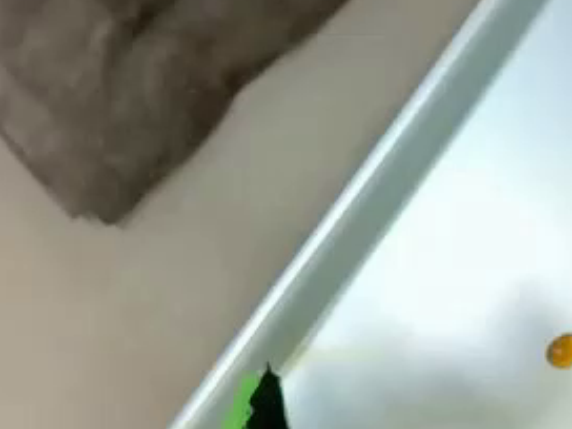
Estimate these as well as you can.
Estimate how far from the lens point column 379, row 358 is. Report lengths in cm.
24.1 centimetres
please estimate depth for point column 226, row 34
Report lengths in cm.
24.4 centimetres
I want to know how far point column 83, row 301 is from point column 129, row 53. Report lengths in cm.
8.4 centimetres
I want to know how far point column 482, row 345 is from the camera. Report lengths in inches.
9.4 inches
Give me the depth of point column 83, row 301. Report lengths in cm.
25.2 centimetres
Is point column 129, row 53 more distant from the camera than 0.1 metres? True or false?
true
